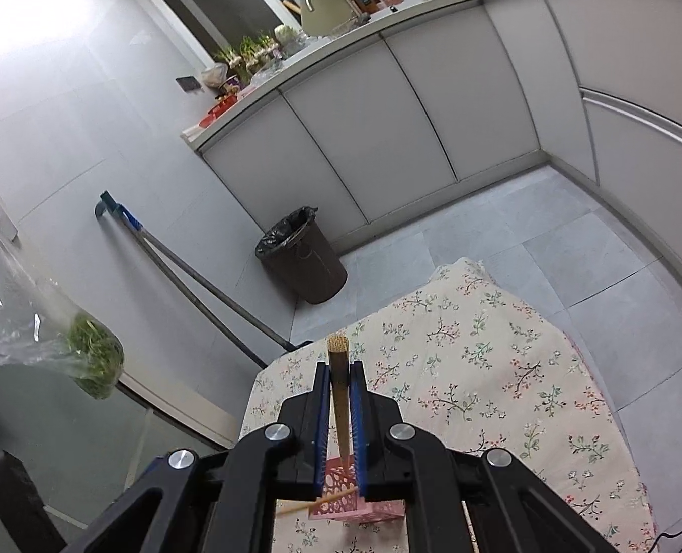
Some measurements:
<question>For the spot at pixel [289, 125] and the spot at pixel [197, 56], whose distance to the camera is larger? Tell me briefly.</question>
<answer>The farther one is the spot at pixel [197, 56].</answer>
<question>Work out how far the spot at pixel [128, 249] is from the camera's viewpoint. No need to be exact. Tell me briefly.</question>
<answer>Roughly 65 centimetres from the viewpoint.</answer>
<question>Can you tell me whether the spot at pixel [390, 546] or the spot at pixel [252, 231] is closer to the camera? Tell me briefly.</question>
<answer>That would be the spot at pixel [390, 546].</answer>
